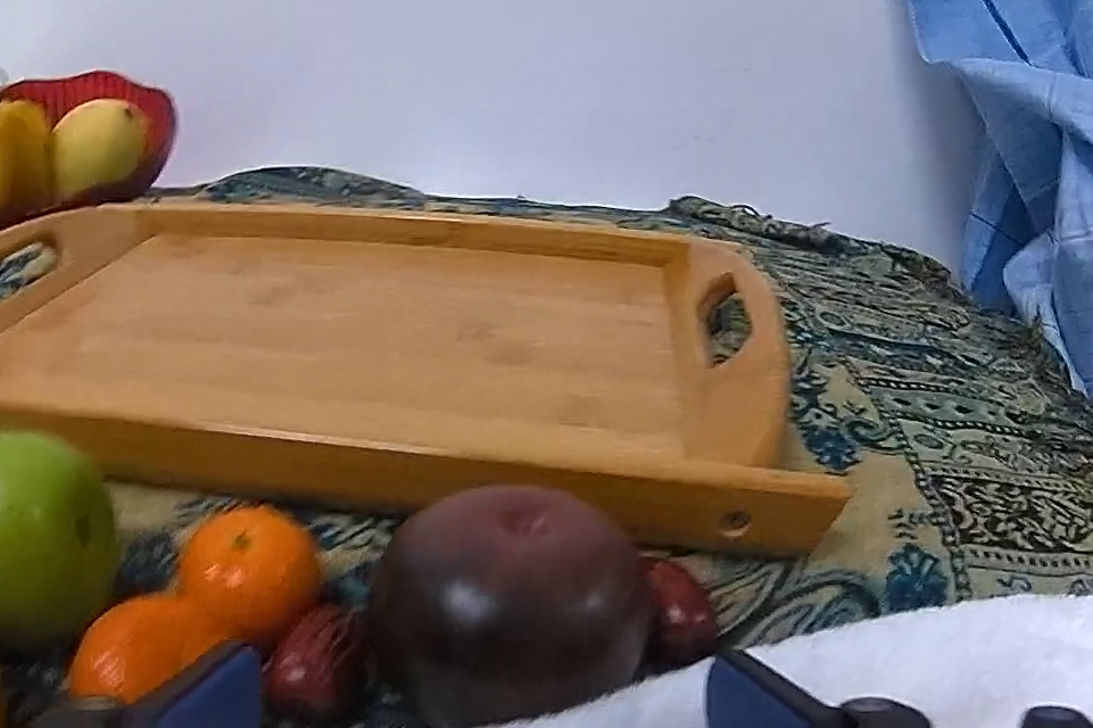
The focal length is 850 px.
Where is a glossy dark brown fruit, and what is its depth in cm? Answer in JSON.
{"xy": [512, 601], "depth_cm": 17.2}
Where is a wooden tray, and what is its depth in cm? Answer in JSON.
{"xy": [323, 354], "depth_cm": 33.0}
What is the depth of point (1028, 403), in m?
0.365
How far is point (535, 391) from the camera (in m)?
0.307
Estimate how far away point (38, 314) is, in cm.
36.4
